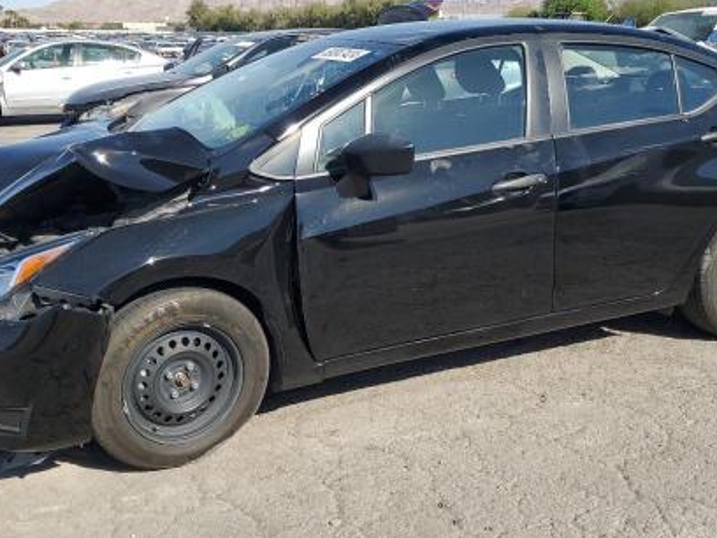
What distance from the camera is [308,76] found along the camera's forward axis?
3.88 m

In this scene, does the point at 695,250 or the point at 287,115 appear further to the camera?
the point at 695,250

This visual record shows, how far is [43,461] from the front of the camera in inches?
133

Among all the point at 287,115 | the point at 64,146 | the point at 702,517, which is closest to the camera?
the point at 702,517

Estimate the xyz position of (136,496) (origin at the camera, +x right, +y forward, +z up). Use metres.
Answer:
(-0.81, 3.17, -0.83)

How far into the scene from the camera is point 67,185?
335 centimetres

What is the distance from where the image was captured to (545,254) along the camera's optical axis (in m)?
3.82

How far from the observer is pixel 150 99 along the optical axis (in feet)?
20.1

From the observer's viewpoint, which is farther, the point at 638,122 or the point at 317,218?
the point at 638,122

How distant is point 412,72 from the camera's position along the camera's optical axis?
366 centimetres

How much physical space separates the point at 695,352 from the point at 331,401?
1903 millimetres

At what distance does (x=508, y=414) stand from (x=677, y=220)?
131 centimetres

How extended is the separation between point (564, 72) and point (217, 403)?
2.15m

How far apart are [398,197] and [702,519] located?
1630mm

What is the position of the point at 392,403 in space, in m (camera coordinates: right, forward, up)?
(0.15, 3.84, -0.60)

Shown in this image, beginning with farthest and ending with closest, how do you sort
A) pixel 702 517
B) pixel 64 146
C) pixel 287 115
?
1. pixel 64 146
2. pixel 287 115
3. pixel 702 517

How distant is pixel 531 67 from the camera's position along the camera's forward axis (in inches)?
153

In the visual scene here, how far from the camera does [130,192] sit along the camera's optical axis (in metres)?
3.30

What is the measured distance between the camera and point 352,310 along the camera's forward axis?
3.49 meters

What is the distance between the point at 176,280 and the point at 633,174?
85.0 inches

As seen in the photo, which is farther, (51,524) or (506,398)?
(506,398)

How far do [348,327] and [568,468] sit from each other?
1.02 meters

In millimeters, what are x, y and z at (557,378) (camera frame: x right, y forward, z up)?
(949, 4076, -522)
